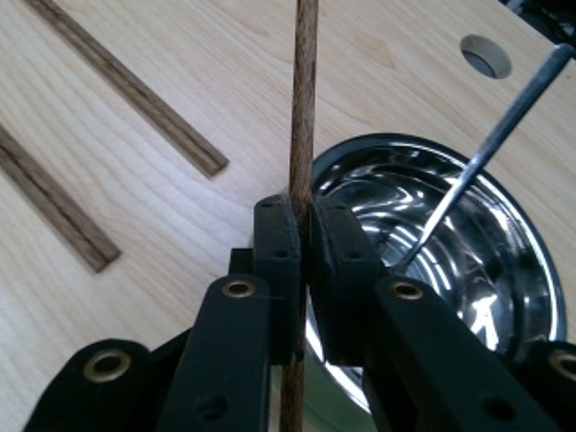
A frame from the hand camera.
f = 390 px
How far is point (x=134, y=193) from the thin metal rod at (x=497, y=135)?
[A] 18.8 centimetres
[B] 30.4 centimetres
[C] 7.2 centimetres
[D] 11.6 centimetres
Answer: [A] 18.8 centimetres
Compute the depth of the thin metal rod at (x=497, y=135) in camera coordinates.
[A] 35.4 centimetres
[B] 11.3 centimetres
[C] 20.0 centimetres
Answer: [C] 20.0 centimetres
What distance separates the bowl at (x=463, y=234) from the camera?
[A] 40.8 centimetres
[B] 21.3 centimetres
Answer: [B] 21.3 centimetres
